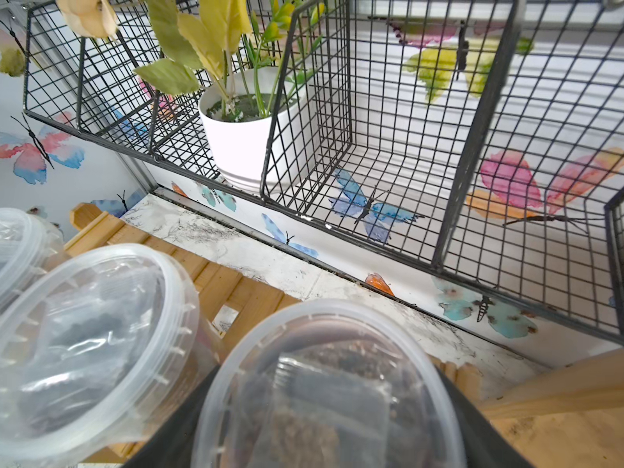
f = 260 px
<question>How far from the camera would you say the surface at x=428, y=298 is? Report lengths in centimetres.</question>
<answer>Somewhere near 41.4 centimetres.</answer>
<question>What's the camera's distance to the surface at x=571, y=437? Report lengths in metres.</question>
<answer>About 0.266 metres.</answer>
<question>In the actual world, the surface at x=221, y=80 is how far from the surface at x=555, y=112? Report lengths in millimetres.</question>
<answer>253 millimetres or so.</answer>
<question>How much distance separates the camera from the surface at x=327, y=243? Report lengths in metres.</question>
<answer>Maybe 0.475 metres.</answer>
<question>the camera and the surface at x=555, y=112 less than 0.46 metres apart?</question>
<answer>Yes</answer>
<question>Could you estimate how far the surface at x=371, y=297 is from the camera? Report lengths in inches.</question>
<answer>18.1 inches from the camera.</answer>
